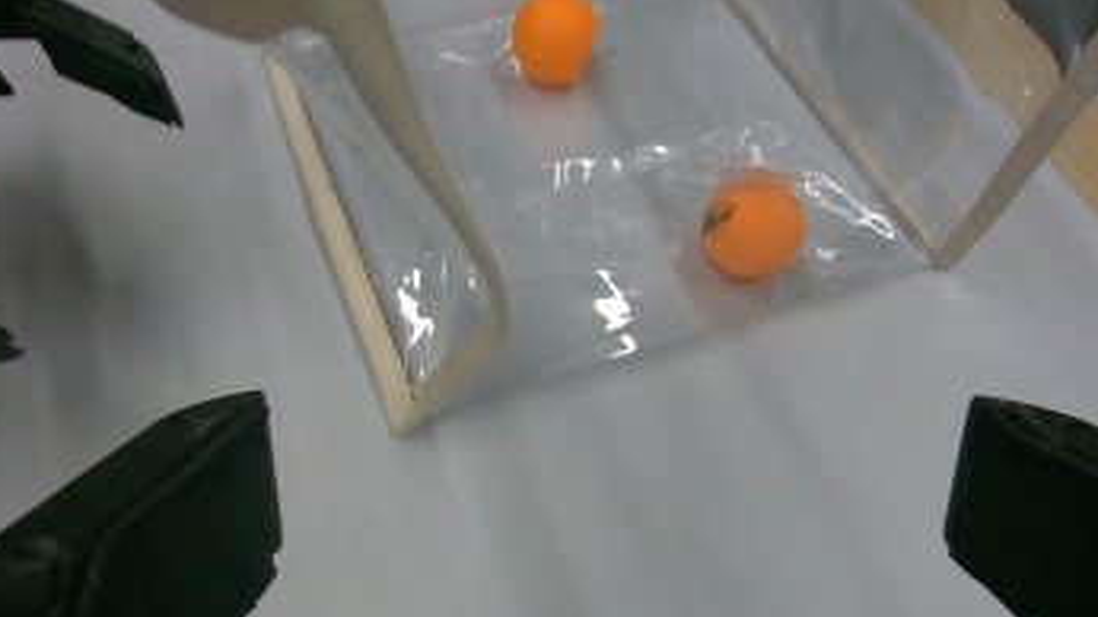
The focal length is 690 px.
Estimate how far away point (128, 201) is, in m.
0.284
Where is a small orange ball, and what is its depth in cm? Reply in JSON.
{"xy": [752, 217], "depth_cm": 26.7}
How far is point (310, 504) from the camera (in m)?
0.234
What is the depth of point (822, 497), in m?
0.249
